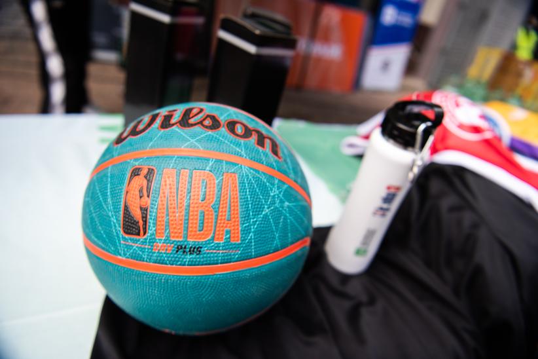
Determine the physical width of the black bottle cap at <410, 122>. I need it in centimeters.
6.4 centimeters

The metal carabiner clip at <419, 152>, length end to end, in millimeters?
77 millimeters

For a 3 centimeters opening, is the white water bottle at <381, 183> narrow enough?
nope

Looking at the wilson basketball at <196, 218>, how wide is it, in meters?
0.231 meters

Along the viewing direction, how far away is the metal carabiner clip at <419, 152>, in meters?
0.477 meters

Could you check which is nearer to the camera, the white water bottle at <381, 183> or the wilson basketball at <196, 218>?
the wilson basketball

